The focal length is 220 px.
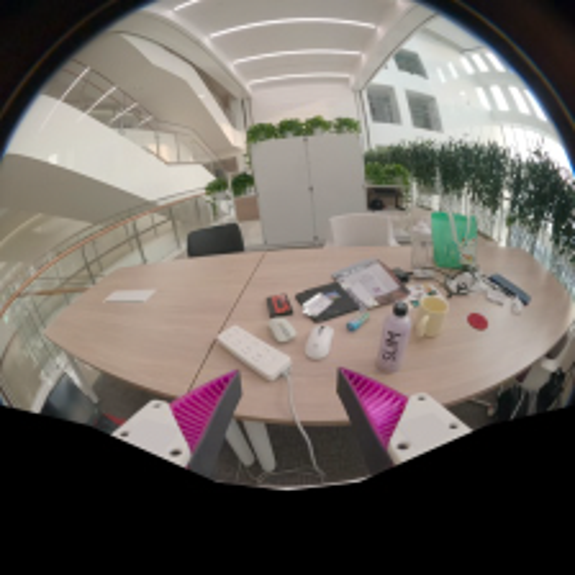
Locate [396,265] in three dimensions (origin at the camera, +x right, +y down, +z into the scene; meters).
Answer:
(0.510, -0.098, 0.976)

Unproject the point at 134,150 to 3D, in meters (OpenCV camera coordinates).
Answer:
(-2.620, -2.313, 2.535)

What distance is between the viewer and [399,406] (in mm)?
90

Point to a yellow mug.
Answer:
(429, 317)

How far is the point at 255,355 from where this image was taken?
0.54 meters

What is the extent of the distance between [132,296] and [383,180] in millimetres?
3349

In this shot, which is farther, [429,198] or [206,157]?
[206,157]

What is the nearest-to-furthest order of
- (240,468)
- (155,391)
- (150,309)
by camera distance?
(155,391) < (150,309) < (240,468)

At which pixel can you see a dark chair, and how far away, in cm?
[216, 240], 166.4 cm

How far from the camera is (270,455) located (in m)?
0.98

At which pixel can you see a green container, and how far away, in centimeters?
(453, 240), 81.3 centimeters

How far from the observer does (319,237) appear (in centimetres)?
330.0

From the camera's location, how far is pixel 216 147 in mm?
5874

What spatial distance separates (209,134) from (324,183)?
4715 millimetres

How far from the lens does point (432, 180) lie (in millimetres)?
3279

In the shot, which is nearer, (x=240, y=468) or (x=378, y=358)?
(x=378, y=358)

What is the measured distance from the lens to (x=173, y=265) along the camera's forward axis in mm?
1352

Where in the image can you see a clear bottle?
(394, 332)

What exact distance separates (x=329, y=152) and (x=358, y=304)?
279.6cm

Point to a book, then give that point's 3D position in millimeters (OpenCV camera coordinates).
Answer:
[370,283], at (309, -10, 807)

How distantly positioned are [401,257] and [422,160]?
3.84 meters

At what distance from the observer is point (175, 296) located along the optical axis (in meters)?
0.95

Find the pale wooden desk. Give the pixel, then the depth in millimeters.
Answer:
(155, 322), 766 millimeters
